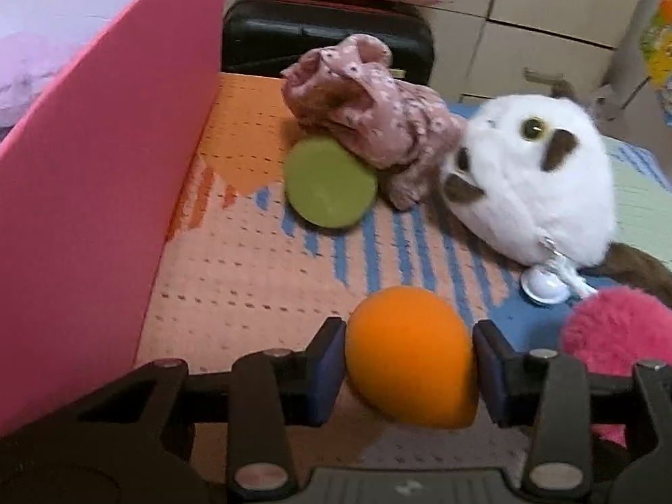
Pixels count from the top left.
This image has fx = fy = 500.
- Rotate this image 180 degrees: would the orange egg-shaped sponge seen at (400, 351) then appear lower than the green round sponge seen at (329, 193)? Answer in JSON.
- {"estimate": "no"}
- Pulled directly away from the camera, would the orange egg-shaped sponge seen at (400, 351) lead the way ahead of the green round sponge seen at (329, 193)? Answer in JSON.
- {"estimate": "no"}
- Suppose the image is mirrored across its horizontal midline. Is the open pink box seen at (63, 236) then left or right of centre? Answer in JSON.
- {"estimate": "left"}
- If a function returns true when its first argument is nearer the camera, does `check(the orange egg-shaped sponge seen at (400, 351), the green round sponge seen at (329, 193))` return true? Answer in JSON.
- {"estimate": "yes"}
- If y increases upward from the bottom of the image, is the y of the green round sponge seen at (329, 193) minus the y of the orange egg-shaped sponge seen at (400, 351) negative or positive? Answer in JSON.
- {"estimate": "positive"}
